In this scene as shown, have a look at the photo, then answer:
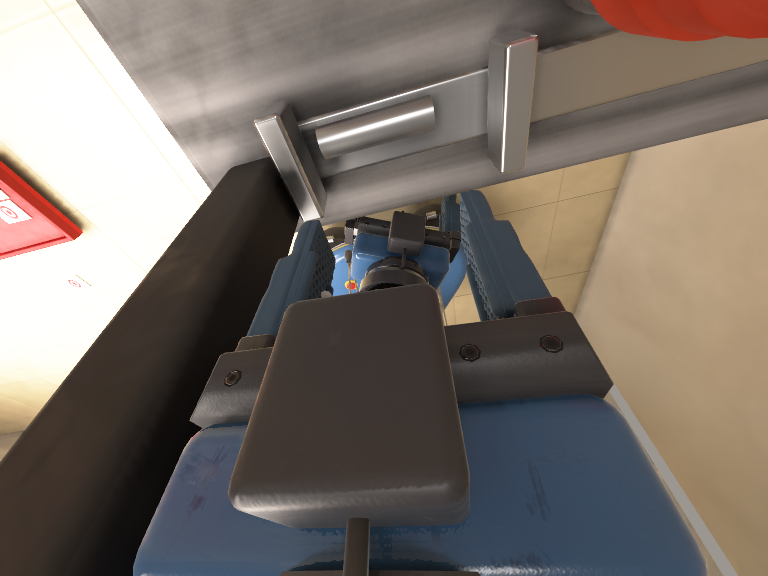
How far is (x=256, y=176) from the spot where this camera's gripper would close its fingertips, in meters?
0.11

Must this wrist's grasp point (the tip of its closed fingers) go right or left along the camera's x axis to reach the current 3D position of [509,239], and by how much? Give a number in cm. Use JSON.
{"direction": "right", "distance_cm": 4.2}

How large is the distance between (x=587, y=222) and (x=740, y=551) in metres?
1.20

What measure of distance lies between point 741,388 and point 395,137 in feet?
4.10

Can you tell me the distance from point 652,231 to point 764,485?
791 millimetres

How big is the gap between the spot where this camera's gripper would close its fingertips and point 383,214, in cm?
105.7

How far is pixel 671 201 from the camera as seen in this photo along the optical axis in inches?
36.60

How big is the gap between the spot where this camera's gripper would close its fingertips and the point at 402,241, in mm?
109

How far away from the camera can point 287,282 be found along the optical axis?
117 millimetres

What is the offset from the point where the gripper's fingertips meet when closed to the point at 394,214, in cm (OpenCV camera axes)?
(0.6, -3.8, 12.1)

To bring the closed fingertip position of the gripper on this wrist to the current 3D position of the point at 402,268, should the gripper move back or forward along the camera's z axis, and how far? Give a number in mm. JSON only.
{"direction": "forward", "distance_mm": 107}

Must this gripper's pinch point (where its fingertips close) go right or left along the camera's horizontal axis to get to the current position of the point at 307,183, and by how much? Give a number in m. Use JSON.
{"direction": "left", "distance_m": 0.058}

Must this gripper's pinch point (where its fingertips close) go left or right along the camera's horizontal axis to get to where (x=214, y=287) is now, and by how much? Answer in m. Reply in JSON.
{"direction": "left", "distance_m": 0.079}

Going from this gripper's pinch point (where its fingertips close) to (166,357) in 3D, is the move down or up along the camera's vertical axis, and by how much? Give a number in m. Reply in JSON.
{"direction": "down", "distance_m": 0.055}

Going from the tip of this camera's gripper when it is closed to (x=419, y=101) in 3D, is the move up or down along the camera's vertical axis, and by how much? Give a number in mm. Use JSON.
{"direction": "up", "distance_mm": 90}

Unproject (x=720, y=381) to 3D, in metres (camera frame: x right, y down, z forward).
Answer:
(1.023, 0.284, 0.889)

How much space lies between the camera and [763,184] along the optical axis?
2.241 feet

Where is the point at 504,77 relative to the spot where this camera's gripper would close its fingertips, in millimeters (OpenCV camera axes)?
(65, -90, 13)

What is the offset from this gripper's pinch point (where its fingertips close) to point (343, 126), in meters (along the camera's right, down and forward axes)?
(-0.032, -0.078, 0.042)

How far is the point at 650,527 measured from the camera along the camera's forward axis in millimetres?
42
